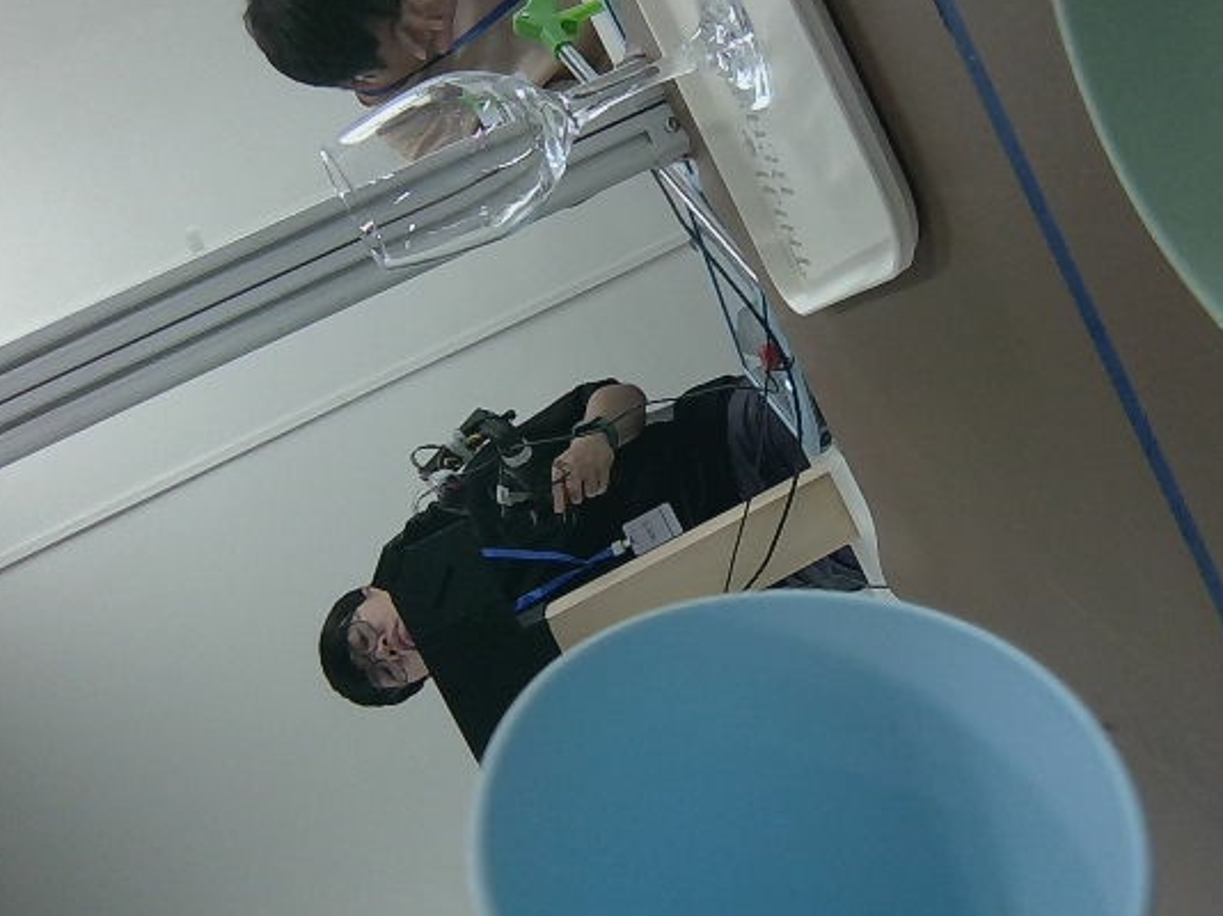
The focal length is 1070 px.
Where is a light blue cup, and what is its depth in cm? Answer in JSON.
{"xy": [937, 825], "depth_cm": 19.2}
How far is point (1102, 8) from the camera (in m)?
0.165
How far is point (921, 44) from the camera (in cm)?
34.2
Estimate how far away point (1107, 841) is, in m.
0.162
